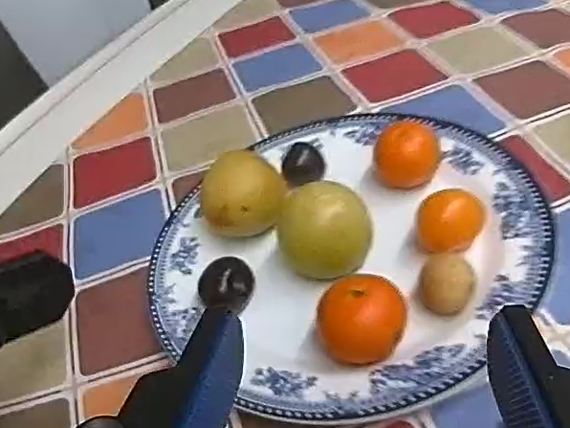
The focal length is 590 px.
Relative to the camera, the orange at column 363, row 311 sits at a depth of 24 cm.
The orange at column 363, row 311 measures 4 cm across.
